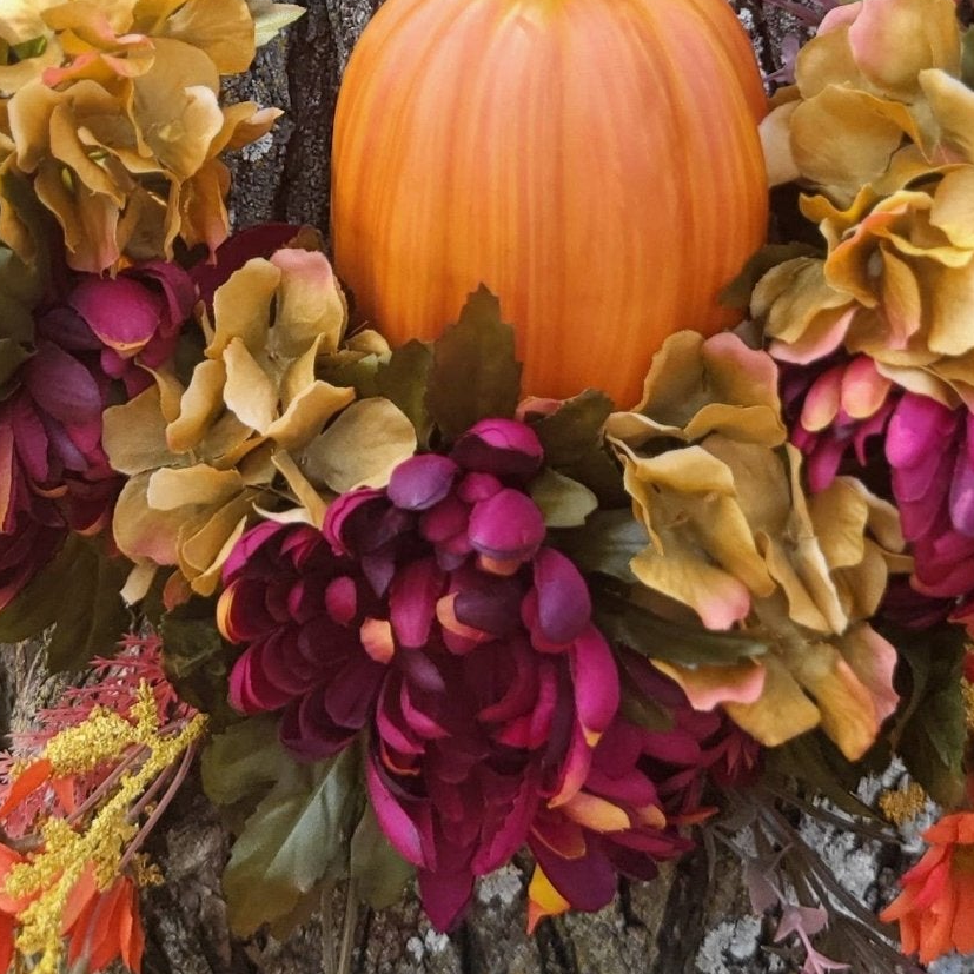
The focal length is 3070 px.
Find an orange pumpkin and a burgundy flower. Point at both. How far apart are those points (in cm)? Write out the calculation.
Orange pumpkin: pixel (550, 139), depth ≈ 90.5 cm
Burgundy flower: pixel (465, 676), depth ≈ 88.7 cm
Difference in the image plane ≈ 15.7 cm
Depth difference = 90.5 - 88.7 = 1.8 cm
Straight-line distance = √(difference in the image plane² + depth difference²) = √(15.7² + 1.8²) = 15.8 cm
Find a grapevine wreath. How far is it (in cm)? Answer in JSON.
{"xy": [550, 289], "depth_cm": 91.3}
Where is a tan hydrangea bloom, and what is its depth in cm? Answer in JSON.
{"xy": [912, 211], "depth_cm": 89.2}
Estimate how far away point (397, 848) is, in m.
0.909
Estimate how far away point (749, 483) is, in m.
0.896
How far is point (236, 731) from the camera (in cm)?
93.7
